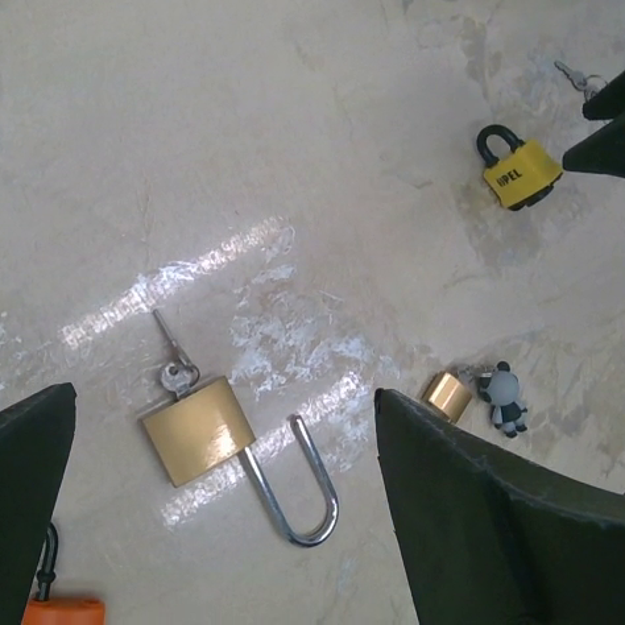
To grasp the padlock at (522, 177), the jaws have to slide right.
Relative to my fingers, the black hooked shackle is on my right.
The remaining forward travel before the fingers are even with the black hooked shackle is 310 millimeters.
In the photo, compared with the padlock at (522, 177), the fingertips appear lower.
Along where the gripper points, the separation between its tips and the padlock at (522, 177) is 255 millimeters.
